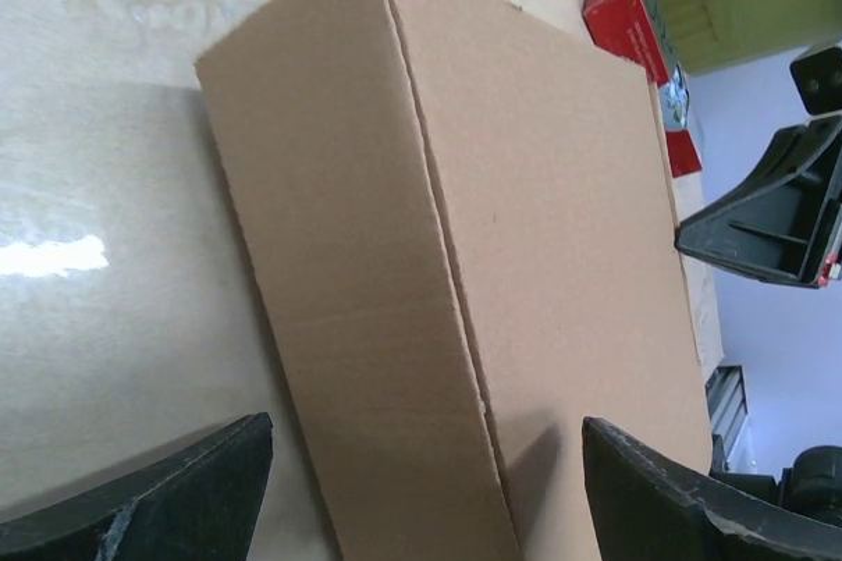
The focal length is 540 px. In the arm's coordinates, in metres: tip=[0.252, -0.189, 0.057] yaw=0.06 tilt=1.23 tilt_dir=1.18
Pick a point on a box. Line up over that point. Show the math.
Box: at (443, 166)
Where the gripper would land: (424, 428)
Offset right in the picture ~ -0.029 m (as if seen from straight overhead; perspective puts the point's pixel right of the landing spot)
Offset up in the picture ~ 0.056 m
Picture right, in the arm's axes = (cos(yaw), sin(yaw)) = (cos(0.06), sin(0.06)) = (0.998, 0.060)
Picture up, in the arm's axes = (-sin(yaw), cos(yaw)) = (-0.060, 0.998)
Move = offset right * picture right + offset up * picture up = -0.029 * (0.998, 0.060) + 0.056 * (-0.060, 0.998) = (-0.032, 0.054) m
New position = tip + move = (0.252, -0.189) + (-0.032, 0.054) = (0.220, -0.135) m
Length of the move = sqrt((-0.032)**2 + 0.054**2) = 0.063 m
Lined up to begin with (within 0.02 m)? 0.063 >= 0.02, so no
